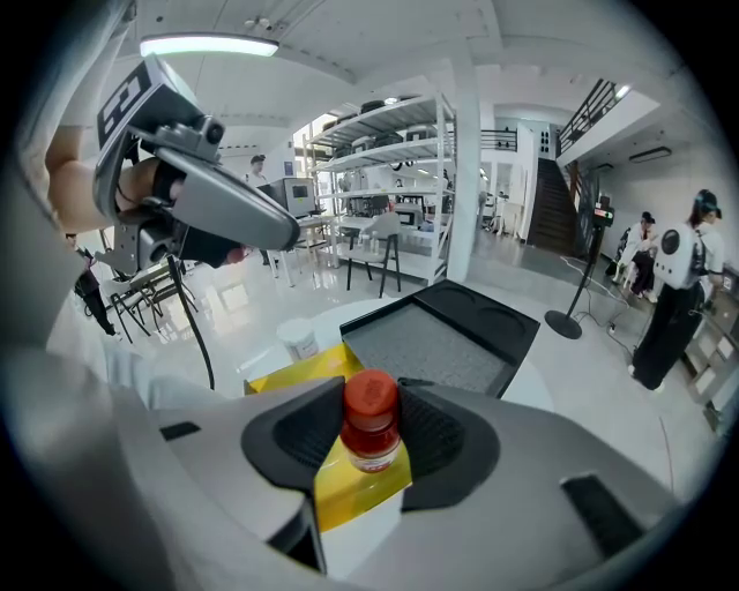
which nearer the small white tub near 303,337 vs the small bottle near 372,420: The small bottle
the surface at 293,165 distance from viewpoint: 15.8ft
the surface at 402,308 depth from viewpoint: 1.0ft
the surface at 465,157 observed depth: 4.5ft
